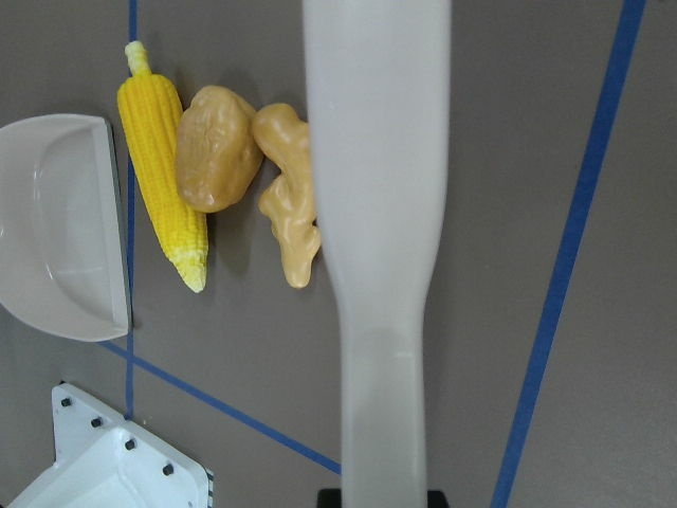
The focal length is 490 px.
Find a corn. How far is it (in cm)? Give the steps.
Pixel: (149, 105)
Opposite edges: (133, 41), (195, 291)
Apparent size = sqrt((195 - 133)^2 + (291 - 41)^2) = 258 px
Physical size ≈ 21.4 cm
Depth = focal length * physical size / apparent size = 490 * 21.4 / 258 = 40.6 cm
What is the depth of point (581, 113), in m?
0.267
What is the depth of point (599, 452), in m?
0.294
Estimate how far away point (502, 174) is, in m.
0.294
